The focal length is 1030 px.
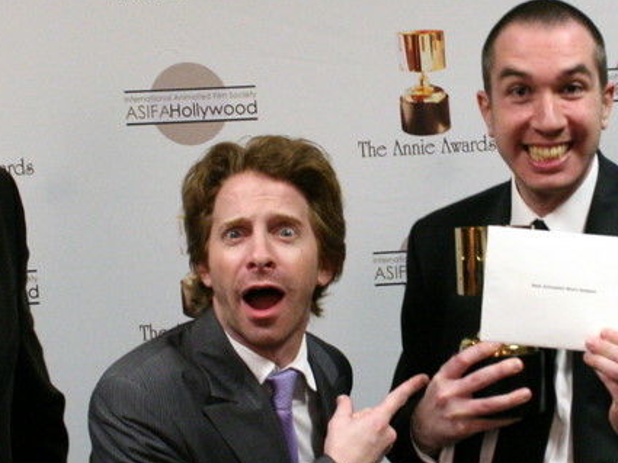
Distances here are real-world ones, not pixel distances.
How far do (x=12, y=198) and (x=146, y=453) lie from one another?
640mm

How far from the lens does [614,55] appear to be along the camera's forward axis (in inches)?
111

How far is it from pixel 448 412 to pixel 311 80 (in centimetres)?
133

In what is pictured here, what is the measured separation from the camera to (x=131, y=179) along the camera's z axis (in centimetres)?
283

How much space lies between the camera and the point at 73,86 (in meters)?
2.82

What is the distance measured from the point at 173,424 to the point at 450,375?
19.4 inches

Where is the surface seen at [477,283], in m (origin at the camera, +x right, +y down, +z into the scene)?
(0.30, 0.09, 1.79)

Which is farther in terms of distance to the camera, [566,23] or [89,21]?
[89,21]

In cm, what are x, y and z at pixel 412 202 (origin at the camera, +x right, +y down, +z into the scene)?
(29, -8, 283)

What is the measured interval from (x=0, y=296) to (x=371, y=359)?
1.23 metres

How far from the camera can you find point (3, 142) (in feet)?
9.28

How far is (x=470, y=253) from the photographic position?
179 centimetres

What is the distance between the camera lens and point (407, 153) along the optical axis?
2.81m

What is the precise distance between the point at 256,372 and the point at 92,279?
1.05 m

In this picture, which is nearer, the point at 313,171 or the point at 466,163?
the point at 313,171

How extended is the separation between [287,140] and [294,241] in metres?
0.22

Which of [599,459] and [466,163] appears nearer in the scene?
[599,459]

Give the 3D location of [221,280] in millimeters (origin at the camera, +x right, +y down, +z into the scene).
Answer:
(-160, 93, 1915)

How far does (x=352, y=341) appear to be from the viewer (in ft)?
9.35

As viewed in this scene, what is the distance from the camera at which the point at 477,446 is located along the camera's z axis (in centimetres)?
187

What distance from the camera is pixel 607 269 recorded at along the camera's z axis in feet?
5.28
